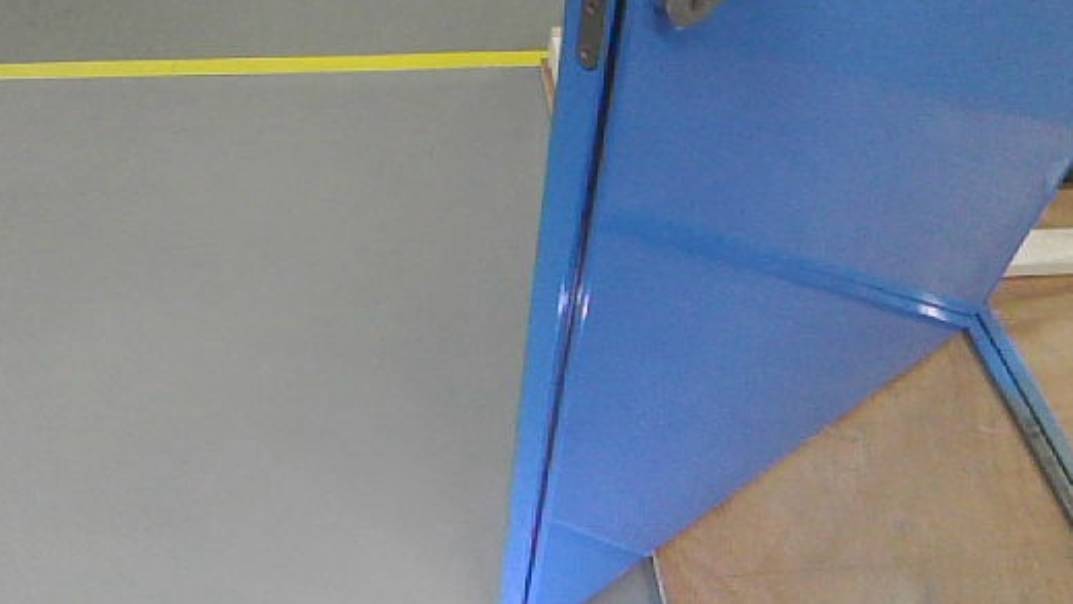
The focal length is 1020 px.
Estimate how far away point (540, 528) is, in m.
1.09
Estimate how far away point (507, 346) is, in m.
1.66
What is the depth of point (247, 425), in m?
1.56
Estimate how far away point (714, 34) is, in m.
0.68
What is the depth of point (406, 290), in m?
1.74
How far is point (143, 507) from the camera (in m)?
1.46
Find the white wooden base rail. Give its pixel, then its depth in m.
(1045, 251), 1.694 m
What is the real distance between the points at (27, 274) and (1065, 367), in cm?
171.9
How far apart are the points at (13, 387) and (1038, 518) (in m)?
1.54
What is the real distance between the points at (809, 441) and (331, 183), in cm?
97.0
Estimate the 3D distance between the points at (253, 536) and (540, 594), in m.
0.45
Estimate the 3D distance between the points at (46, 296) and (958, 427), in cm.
148.8
